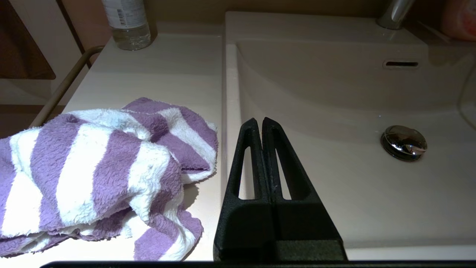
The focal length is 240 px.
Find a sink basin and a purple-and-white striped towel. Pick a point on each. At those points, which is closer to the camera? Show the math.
Sink basin: at (334, 175), depth ≈ 33.5 cm
Purple-and-white striped towel: at (104, 163), depth ≈ 18.3 cm
Depths: 18.3 < 33.5
Closer to the camera: purple-and-white striped towel
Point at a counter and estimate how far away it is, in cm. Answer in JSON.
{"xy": [156, 74], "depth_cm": 39.3}
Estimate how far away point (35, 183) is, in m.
0.182
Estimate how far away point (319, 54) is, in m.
0.409
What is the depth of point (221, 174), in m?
0.261
